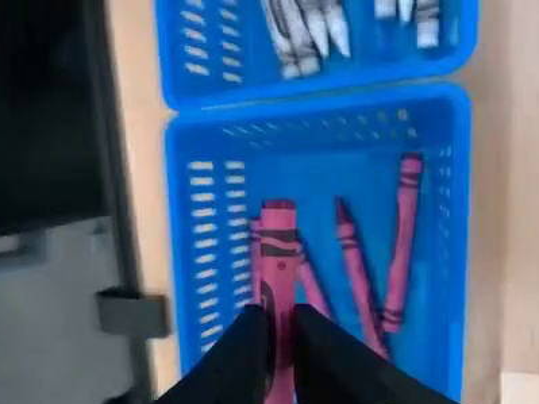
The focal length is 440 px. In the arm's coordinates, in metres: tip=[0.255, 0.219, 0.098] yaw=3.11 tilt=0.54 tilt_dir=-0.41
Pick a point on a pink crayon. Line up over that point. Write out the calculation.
Pink crayon: pixel (278, 242)
Going straight down, the gripper lands at: (377, 254)
Gap right in the picture ~ 0.001 m
Gap up in the picture ~ 0.021 m
Picture right, in the arm's axes = (cos(yaw), sin(yaw)) = (cos(3.11), sin(3.11)) = (-1.000, 0.032)
Picture up, in the arm's axes = (-sin(yaw), cos(yaw)) = (-0.032, -1.000)
Move = gap right * picture right + gap up * picture up = 0.001 * (-1.000, 0.032) + 0.021 * (-0.032, -1.000) = (-0.002, -0.021) m
Goal = tip + move = (0.255, 0.219) + (-0.002, -0.021) = (0.253, 0.198) m
Distance to move = sqrt((-0.002)**2 + (-0.021)**2) = 0.021 m
Lined up before the move (within 0.02 m)? 0.021 >= 0.02, so no
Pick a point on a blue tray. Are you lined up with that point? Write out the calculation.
Blue tray: pixel (308, 150)
Going straight down, the gripper lands at: (377, 254)
Gap right in the picture ~ -0.033 m
Gap up in the picture ~ 0.047 m
Picture right, in the arm's axes = (cos(yaw), sin(yaw)) = (cos(3.11), sin(3.11)) = (-1.000, 0.032)
Picture up, in the arm's axes = (-sin(yaw), cos(yaw)) = (-0.032, -1.000)
Move = gap right * picture right + gap up * picture up = -0.033 * (-1.000, 0.032) + 0.047 * (-0.032, -1.000) = (0.031, -0.048) m
Goal = tip + move = (0.255, 0.219) + (0.031, -0.048) = (0.286, 0.171) m
Distance to move = sqrt(0.031**2 + (-0.048)**2) = 0.057 m
Lined up (within 0.02 m)? 0.057 >= 0.02, so no
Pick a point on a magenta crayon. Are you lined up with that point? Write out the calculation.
Magenta crayon: pixel (411, 160)
Going straight down, the gripper lands at: (377, 254)
Gap right in the picture ~ 0.013 m
Gap up in the picture ~ 0.041 m
Picture right, in the arm's axes = (cos(yaw), sin(yaw)) = (cos(3.11), sin(3.11)) = (-1.000, 0.032)
Picture up, in the arm's axes = (-sin(yaw), cos(yaw)) = (-0.032, -1.000)
Move = gap right * picture right + gap up * picture up = 0.013 * (-1.000, 0.032) + 0.041 * (-0.032, -1.000) = (-0.014, -0.041) m
Goal = tip + move = (0.255, 0.219) + (-0.014, -0.041) = (0.241, 0.178) m
Distance to move = sqrt((-0.014)**2 + (-0.041)**2) = 0.043 m
Lined up (within 0.02 m)? 0.043 >= 0.02, so no
